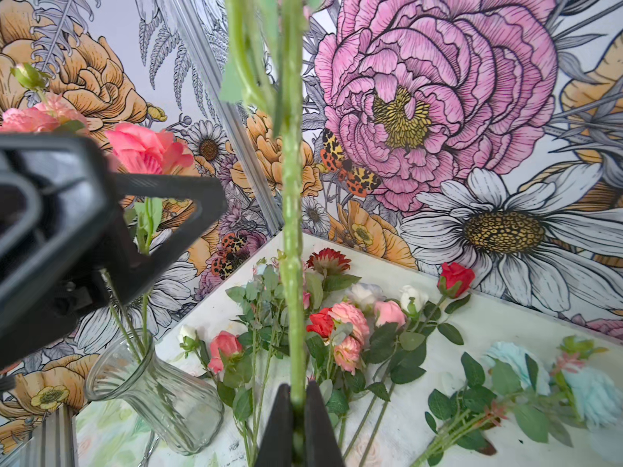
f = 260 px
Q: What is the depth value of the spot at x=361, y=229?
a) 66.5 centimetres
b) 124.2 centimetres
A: a
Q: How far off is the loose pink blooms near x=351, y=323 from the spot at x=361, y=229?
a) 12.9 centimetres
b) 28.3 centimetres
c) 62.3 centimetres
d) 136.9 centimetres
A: b
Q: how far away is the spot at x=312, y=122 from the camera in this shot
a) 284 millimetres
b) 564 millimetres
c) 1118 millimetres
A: b
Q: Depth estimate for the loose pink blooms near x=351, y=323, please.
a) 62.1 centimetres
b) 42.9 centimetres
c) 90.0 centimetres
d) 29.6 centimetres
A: b
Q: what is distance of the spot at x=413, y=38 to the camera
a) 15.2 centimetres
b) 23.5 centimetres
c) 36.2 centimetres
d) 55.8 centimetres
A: c
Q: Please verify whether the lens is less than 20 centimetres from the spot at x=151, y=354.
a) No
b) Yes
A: a
